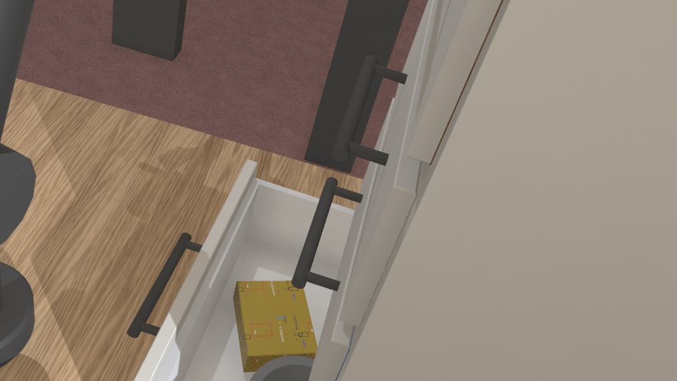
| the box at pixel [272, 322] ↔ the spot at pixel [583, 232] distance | 423 millimetres |
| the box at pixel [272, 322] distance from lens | 666 millimetres |
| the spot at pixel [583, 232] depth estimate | 296 millimetres |
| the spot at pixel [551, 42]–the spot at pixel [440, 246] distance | 111 millimetres |
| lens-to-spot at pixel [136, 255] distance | 745 millimetres |
